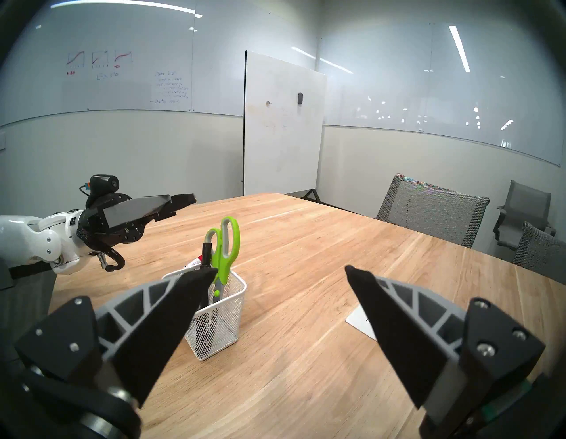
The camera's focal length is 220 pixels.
real distance the spot at [190, 133] to the spot at [387, 82] ... 2.20 m
which farther the spot at [175, 285] vs the spot at [190, 133] ... the spot at [190, 133]
farther target (the spot at [127, 49], the spot at [387, 82]) ... the spot at [387, 82]
depth to the spot at [311, 185] ... 3.02 m
estimated 3D distance, the spot at [311, 185] to the spot at [301, 8] ... 2.31 m
distance camera to the spot at [301, 8] ... 2.31 m
